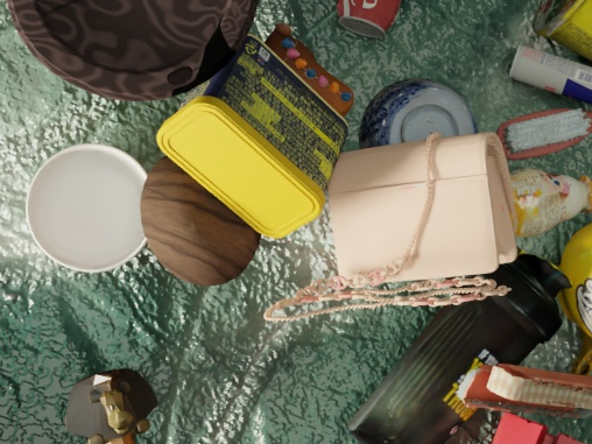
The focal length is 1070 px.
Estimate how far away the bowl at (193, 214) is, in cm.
89.2
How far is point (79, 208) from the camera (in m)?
0.864
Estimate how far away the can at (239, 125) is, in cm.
88.1
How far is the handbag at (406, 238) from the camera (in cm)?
84.9
